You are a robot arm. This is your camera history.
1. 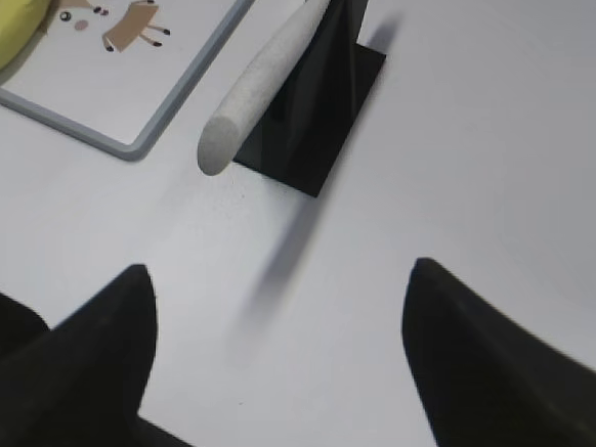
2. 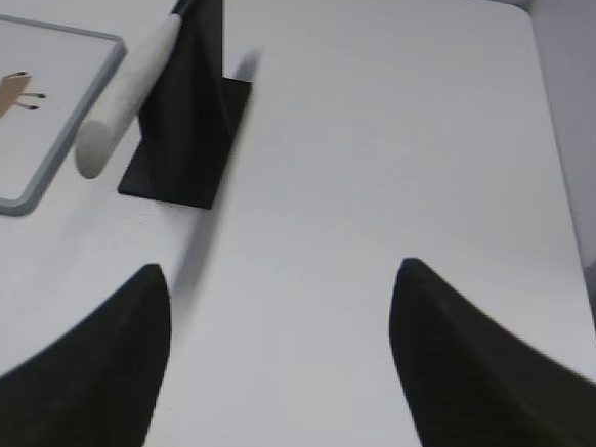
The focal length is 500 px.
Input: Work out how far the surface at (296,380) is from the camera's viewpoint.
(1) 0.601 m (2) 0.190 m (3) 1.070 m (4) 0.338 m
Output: (4)
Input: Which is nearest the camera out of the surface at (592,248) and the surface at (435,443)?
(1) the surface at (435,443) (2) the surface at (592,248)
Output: (1)
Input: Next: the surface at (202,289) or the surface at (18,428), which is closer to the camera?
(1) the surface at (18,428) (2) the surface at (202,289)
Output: (1)
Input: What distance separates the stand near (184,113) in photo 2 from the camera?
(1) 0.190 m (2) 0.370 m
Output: (2)
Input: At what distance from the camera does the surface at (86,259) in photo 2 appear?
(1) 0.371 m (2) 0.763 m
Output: (1)
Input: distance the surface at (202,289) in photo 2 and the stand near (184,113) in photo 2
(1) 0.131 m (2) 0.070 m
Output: (1)
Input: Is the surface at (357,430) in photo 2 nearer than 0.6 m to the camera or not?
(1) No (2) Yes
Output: (2)
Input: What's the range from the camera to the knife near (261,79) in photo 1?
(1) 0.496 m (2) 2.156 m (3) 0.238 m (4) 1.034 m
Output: (3)
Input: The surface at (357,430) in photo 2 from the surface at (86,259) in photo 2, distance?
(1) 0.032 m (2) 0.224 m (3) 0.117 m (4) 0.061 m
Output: (2)
